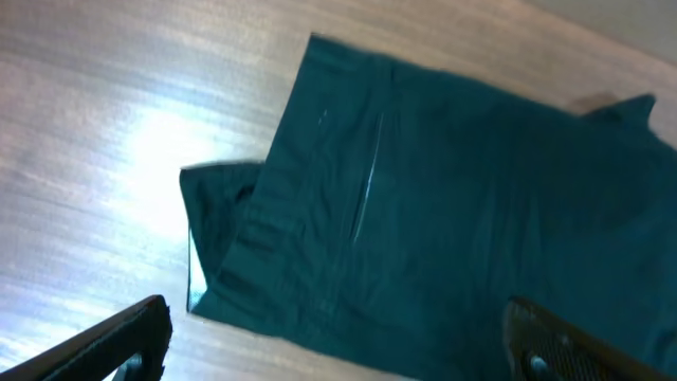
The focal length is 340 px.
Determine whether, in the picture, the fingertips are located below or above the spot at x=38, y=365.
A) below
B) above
B)
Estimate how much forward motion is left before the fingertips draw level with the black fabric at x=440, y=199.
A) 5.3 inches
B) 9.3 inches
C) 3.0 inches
B)
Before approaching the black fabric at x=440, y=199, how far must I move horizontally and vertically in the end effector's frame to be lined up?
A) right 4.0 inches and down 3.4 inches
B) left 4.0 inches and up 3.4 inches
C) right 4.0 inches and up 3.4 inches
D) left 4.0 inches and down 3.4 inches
A)
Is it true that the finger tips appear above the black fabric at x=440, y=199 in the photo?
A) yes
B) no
B)
